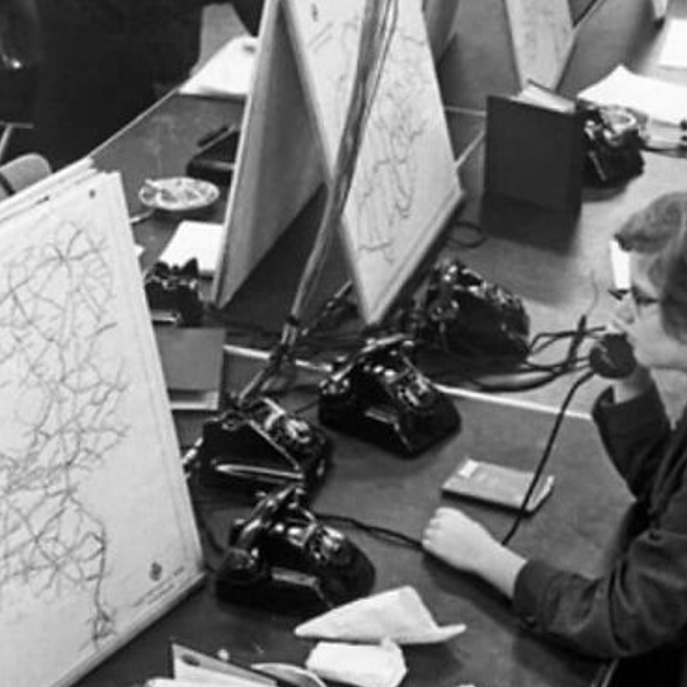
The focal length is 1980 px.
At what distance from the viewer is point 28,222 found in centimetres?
233

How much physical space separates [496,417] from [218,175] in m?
0.99

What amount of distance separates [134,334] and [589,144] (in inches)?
67.5

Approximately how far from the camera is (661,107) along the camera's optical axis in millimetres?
4367

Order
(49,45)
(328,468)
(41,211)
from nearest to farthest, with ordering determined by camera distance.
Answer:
(41,211)
(328,468)
(49,45)

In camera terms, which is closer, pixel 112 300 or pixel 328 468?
pixel 112 300

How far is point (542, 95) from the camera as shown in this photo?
3845 millimetres

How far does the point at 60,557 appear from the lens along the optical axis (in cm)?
241

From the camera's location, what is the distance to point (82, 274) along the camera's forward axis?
241 cm

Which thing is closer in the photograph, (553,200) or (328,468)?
(328,468)

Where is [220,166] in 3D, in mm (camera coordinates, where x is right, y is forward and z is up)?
(-240, 3846, 345)

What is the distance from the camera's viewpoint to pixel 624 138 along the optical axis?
4.01 metres

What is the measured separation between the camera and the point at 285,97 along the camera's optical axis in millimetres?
3236

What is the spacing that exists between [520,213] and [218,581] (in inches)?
55.9

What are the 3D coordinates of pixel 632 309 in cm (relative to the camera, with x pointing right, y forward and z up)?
(39, 269, 5)

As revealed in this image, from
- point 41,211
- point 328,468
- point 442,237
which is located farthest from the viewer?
point 442,237

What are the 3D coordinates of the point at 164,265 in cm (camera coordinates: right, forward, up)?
(-31, 342, 14)

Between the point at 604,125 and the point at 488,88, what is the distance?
0.49m

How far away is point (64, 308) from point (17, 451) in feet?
0.60

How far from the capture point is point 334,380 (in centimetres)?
303

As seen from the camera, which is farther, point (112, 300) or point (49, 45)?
point (49, 45)

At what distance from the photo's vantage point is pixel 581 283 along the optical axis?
3569 millimetres

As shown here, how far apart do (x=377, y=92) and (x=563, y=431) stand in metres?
0.70
